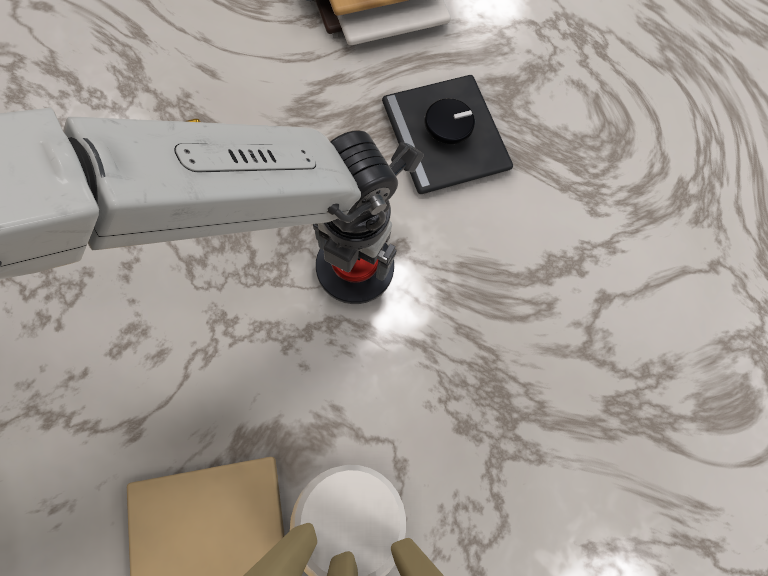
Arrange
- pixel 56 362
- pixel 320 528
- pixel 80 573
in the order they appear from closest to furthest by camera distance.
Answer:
pixel 320 528 < pixel 80 573 < pixel 56 362

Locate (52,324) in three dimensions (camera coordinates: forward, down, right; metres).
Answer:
(0.670, 0.044, -0.399)

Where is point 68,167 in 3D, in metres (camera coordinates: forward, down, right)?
(0.291, -0.063, -0.165)

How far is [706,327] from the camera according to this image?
71.5 centimetres

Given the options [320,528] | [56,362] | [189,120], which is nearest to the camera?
[320,528]

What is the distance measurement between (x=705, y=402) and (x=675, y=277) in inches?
6.41

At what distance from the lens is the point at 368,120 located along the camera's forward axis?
0.78 metres

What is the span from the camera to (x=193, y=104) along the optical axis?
777mm

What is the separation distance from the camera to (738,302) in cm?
72.8

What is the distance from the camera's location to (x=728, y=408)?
683 mm

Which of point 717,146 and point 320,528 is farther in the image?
point 717,146

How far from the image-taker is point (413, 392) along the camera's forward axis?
66.8cm

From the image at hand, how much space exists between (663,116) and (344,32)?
47.9 cm

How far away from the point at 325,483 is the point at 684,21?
892 mm

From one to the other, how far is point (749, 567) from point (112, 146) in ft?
2.48

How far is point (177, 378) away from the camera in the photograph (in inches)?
25.93

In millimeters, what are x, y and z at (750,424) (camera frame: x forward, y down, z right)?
(678, 166, 446)

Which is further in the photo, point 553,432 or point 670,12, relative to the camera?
point 670,12

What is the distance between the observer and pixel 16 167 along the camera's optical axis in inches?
11.13

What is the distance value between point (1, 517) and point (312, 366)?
0.37 metres

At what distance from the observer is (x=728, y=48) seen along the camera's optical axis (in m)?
0.86

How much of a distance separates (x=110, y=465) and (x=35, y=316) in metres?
0.21
